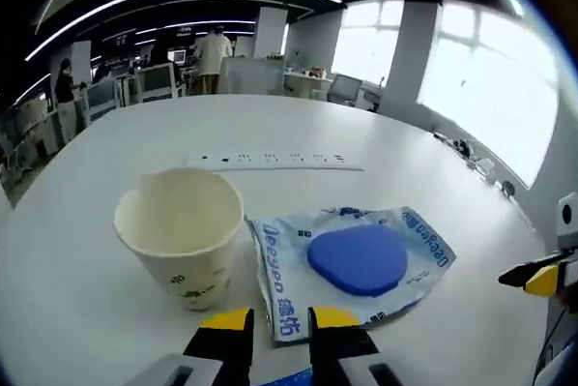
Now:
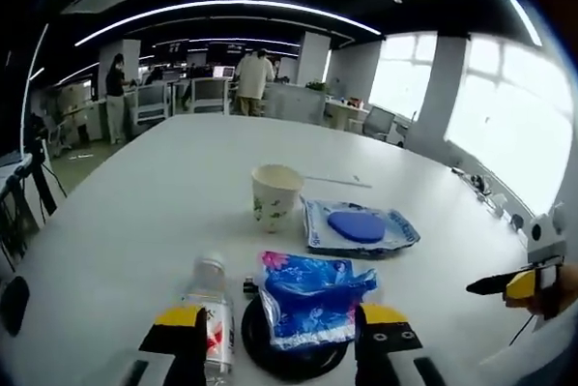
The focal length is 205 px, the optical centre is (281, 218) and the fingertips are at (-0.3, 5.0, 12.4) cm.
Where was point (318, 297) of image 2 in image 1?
out of view
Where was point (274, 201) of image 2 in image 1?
[173, 278]
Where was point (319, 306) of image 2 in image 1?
out of view
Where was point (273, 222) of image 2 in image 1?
[193, 300]
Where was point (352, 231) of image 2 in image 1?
[354, 276]
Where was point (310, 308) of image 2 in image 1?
out of view
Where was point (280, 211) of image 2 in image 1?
[196, 286]
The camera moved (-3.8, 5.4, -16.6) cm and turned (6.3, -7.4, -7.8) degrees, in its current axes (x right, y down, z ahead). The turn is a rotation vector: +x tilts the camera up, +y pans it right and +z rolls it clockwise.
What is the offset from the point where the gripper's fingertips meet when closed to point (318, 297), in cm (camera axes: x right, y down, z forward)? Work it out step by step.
Match in image 1: out of view, so can't triangulate
Depth ≈ 18.0 cm
Right of the camera ≈ 3.5 cm
Down from the camera ≈ 7.4 cm
From the fingertips = (right, down, depth) - fingertips = (3.5, 7.4, 18.0) - (-0.3, 5.0, 12.4) = (3.8, 2.4, 5.6) cm
Between the fingers? no
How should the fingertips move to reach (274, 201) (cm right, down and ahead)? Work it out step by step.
Match in image 1: (173, 278)
Lens distortion: large, but it has little effect on this depth
With the camera's turn undone = (173, 278) rotated by (-6.3, 7.4, 7.8) degrees = (194, 286)
Shift in y = 286 - 201 = 85 px
Pixels from centre = 286 - 218 = 68 px
Depth = (focal length × move down - pixels from centre × move ahead) / shift = (205 × 5.4 - 68 × (-16.6)) / 85 = (1107 - (-1128.8)) / 85 = 2235.8 / 85 = 26.3 cm
Right of the camera = (x - centre x) × depth / focal length = (274 - 281) × 26.3 / 205 = -0.9 cm
Down from the camera = (y - centre y) × depth / focal length = (201 - 218) × 26.3 / 205 = -2.2 cm
From the fingertips = (right, down, depth) - fingertips = (-0.9, -2.2, 26.3) - (-0.3, 5.0, 12.4) = (-0.6, -7.2, 13.9) cm
Between the fingers? no
